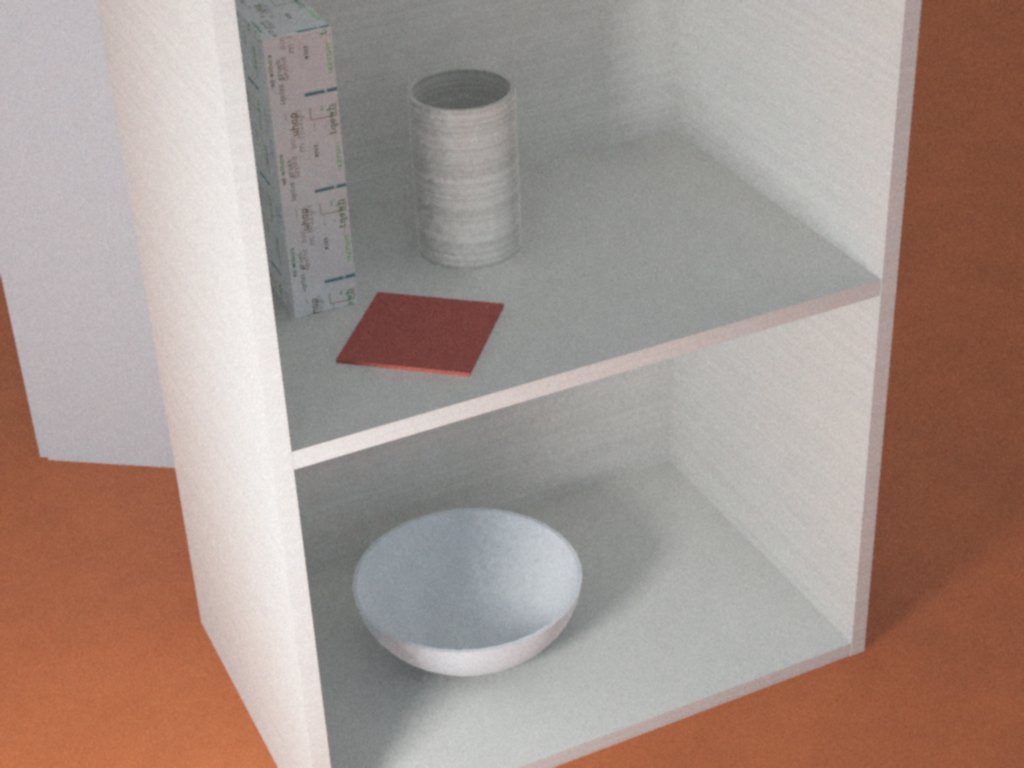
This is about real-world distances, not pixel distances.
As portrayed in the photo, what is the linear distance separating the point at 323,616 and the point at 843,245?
46.5 cm

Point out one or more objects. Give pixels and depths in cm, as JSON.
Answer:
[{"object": "tile", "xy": [421, 334], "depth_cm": 107.3}, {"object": "box", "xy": [298, 153], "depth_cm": 104.5}]

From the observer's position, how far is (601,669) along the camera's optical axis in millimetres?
1257

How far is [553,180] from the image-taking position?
1.246 meters

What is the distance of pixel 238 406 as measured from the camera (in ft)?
3.331

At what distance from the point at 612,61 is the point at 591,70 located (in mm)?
17

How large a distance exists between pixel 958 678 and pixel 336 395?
1.665 feet

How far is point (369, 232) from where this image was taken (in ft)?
3.908

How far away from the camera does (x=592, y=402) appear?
4.590 ft

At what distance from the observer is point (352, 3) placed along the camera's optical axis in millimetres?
1149

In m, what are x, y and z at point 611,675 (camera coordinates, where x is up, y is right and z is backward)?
(-0.202, 0.069, -1.251)

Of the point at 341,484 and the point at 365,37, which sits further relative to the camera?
the point at 341,484

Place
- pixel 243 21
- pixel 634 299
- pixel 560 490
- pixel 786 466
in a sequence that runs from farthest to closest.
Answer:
pixel 560 490 → pixel 786 466 → pixel 634 299 → pixel 243 21

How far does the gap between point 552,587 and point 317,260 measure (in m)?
0.341

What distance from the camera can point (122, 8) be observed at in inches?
39.96

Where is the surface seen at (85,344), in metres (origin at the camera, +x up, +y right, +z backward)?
(0.032, -0.342, -1.449)

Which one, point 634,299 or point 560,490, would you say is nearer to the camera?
point 634,299

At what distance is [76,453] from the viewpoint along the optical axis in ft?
4.959
